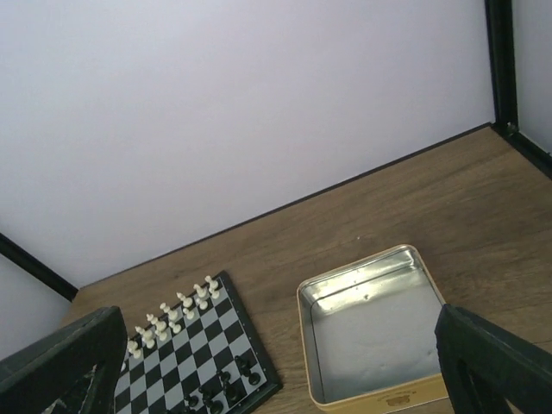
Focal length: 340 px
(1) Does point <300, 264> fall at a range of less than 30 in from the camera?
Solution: yes
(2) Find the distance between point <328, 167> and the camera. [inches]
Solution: 29.8 in
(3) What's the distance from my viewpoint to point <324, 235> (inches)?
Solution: 25.6 in
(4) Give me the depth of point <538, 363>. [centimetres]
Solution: 6.1 cm
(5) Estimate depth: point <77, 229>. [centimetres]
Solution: 86.0 cm
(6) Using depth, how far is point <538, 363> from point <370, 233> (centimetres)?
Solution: 55.0 cm
